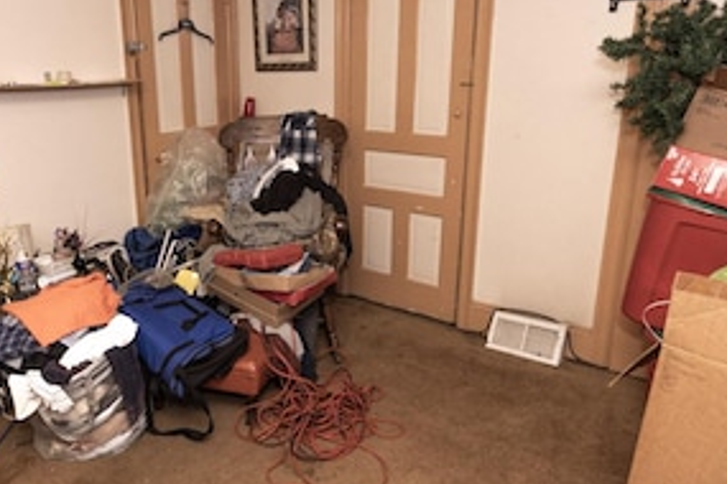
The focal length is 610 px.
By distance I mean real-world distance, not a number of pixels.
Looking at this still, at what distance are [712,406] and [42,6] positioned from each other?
305cm

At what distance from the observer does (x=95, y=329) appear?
2192 mm

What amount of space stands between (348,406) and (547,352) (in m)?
1.08

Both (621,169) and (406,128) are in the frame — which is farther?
(406,128)

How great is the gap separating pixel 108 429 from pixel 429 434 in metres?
1.24

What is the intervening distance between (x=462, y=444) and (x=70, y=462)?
58.2 inches

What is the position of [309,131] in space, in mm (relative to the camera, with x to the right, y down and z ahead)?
(-326, -591, 3269)

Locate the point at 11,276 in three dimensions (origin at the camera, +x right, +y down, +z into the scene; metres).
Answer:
(-1.66, 0.16, 2.62)

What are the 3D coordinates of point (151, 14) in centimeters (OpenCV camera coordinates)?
(-121, -128, 326)

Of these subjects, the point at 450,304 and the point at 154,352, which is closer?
the point at 154,352

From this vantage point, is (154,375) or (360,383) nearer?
(154,375)

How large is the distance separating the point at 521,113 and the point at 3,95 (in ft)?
8.06

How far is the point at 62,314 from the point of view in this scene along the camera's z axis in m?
2.19

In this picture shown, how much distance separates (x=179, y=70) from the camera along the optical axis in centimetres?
349

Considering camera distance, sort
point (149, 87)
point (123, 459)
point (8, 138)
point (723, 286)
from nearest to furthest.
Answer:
point (723, 286) < point (123, 459) < point (8, 138) < point (149, 87)

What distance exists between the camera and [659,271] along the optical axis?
8.08 ft

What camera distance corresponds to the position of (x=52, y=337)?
83.5 inches

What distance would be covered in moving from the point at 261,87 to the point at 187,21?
595mm

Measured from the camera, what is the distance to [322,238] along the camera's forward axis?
9.47ft

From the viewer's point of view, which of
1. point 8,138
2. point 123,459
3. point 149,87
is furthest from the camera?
point 149,87

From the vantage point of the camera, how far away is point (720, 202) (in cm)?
230

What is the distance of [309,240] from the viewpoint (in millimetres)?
2839

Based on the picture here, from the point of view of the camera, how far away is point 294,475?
217 centimetres
